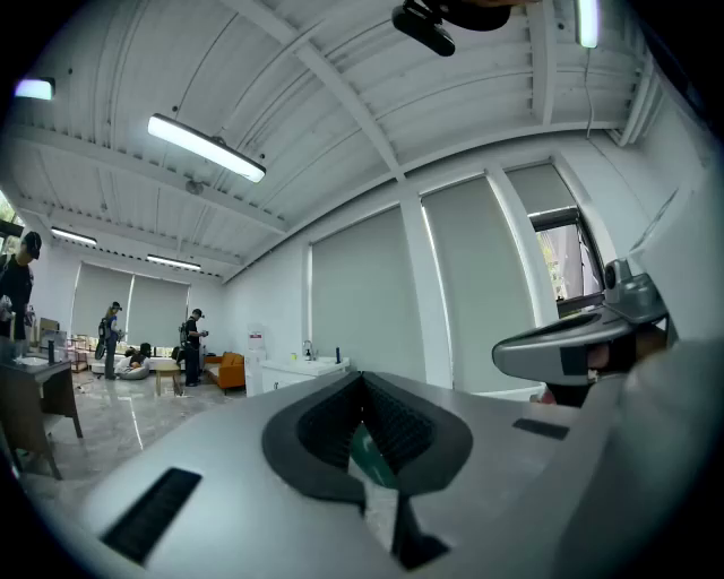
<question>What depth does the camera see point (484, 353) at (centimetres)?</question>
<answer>126cm</answer>
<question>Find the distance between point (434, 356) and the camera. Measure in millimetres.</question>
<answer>1356mm</answer>
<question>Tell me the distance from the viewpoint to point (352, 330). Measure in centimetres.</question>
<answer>201cm</answer>
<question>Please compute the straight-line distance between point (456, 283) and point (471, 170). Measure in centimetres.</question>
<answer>123cm</answer>
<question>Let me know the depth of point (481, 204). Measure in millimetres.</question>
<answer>1415mm</answer>
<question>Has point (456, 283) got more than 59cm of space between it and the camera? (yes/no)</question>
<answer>yes</answer>
